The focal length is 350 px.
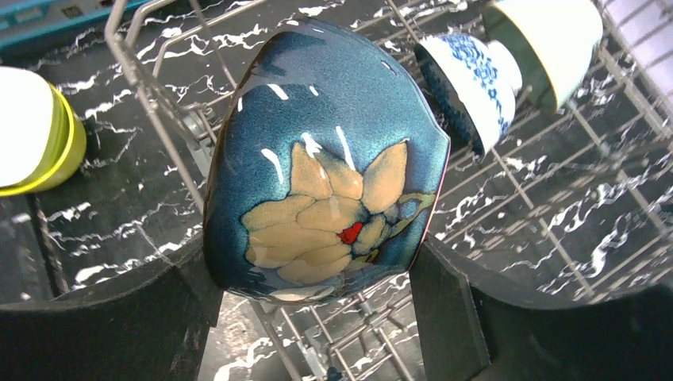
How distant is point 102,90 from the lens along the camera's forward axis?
36.9cm

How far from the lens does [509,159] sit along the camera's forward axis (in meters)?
0.396

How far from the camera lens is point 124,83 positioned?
0.372 m

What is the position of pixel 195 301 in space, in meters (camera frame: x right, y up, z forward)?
(-0.043, -0.033, 0.104)

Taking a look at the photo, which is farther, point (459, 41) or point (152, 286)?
point (459, 41)

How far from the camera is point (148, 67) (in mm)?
378

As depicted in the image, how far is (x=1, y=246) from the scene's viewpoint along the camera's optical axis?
1.094ft

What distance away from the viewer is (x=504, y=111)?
26.9 centimetres

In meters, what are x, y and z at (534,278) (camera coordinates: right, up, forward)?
(0.217, -0.093, 0.375)

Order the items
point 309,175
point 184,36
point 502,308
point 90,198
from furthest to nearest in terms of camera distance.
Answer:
1. point 184,36
2. point 90,198
3. point 309,175
4. point 502,308

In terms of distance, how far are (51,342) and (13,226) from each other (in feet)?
1.311

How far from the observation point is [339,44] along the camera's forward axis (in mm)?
109

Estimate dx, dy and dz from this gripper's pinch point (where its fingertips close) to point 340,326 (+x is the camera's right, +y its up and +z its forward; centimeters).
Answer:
(1.1, -11.8, 20.1)

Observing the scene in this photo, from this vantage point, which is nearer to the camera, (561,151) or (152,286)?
(152,286)

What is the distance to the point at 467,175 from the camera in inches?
15.29

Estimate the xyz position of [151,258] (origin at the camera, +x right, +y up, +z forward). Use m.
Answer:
(-0.187, -0.065, 0.344)

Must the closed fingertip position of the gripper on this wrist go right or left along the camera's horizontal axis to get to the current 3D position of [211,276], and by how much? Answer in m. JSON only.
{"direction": "left", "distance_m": 0.035}

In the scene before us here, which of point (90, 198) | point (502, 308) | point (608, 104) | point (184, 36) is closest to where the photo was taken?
point (502, 308)

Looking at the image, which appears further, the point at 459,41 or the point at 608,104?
the point at 608,104

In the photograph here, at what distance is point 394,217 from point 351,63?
0.166ft

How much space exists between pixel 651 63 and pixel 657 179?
0.142m

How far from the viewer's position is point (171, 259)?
10.2 centimetres

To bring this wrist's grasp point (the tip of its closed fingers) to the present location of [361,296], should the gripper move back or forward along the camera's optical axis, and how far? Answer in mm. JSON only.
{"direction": "forward", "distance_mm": 206}

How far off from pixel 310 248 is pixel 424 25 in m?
0.396

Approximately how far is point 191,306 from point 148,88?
18.3 cm

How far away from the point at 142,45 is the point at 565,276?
0.537 m

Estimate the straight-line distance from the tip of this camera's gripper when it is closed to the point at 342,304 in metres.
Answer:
0.226
